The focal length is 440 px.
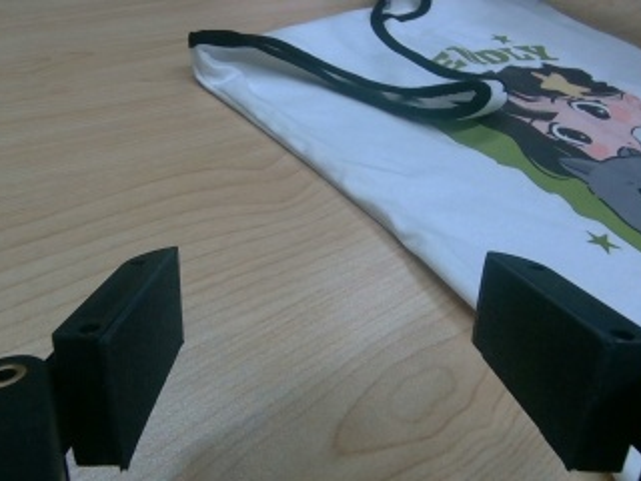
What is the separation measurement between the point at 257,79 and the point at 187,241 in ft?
0.45

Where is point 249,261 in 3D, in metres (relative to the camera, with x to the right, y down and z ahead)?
(-0.027, 0.008, 0.160)

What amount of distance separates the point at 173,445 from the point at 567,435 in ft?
0.29

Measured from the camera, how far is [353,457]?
0.12 metres

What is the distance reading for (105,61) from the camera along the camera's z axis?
263mm

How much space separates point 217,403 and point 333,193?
0.349 ft

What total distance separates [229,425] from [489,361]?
0.07m

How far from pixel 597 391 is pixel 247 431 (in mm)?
83

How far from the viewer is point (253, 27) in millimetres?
331

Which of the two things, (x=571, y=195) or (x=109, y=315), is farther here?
(x=571, y=195)

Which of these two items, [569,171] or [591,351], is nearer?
[591,351]

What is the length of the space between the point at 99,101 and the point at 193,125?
0.06 metres

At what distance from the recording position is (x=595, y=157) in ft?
0.79

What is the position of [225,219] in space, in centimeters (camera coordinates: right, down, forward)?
(-3.9, -0.9, 17.4)

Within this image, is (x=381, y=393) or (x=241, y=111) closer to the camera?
(x=381, y=393)

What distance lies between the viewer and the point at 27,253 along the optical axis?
14.8cm

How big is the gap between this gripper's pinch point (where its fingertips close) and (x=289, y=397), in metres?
0.04

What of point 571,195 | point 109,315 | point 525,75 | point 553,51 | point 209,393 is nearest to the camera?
point 109,315

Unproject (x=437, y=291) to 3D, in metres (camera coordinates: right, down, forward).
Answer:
(0.042, 0.019, 0.162)

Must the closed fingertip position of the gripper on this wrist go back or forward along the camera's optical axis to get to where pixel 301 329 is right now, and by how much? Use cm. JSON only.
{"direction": "forward", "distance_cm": 2.9}

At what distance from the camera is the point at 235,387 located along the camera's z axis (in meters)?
0.12

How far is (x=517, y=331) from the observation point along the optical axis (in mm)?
88

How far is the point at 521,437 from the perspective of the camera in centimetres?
12.6

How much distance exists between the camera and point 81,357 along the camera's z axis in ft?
0.20

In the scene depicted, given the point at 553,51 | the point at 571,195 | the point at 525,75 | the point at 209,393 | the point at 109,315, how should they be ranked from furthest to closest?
the point at 553,51 → the point at 525,75 → the point at 571,195 → the point at 209,393 → the point at 109,315

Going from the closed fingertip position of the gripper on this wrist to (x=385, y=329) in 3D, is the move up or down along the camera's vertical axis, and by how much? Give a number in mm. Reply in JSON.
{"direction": "down", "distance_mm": 23}

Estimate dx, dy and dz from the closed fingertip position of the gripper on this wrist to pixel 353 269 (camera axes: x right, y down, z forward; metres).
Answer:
(0.011, 0.004, 0.050)
